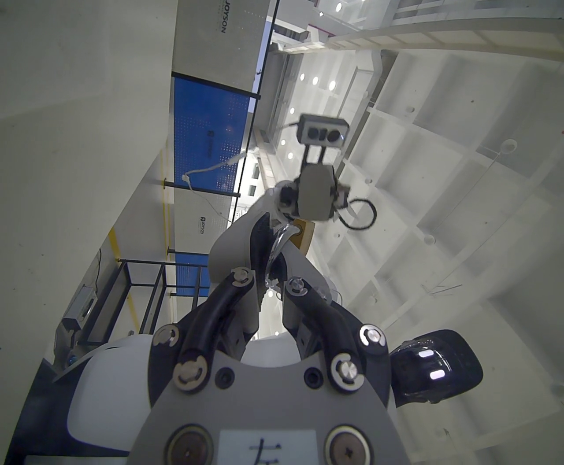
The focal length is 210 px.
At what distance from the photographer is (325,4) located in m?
4.656

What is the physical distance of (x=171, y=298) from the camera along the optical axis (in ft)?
14.384

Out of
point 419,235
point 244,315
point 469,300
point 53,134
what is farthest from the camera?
point 419,235

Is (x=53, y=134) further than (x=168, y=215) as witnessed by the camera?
No

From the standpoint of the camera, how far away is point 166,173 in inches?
117.69

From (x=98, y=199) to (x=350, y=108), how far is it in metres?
6.639

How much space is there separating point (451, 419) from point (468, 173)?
4.200 m

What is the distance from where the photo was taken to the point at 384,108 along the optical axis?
189.91 inches

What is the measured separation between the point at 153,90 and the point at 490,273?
4.519 meters

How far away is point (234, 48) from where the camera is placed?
2113 mm

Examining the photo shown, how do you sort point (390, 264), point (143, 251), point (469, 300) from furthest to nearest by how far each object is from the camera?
point (390, 264)
point (469, 300)
point (143, 251)

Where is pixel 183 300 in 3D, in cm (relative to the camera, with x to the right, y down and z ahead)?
(-192.6, 145.7, 442.8)

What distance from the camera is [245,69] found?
2275mm

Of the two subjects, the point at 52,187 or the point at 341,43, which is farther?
the point at 341,43

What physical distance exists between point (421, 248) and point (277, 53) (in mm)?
6957

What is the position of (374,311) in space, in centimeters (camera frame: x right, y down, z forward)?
(246.6, 194.8, 508.4)

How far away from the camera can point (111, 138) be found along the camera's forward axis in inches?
10.46

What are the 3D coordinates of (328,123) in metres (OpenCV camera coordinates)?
(0.071, -0.144, 0.274)

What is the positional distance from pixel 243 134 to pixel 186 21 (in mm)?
1222

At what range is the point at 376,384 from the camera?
62 mm

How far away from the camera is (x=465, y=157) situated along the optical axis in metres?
3.432

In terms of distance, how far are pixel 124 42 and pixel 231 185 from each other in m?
3.110
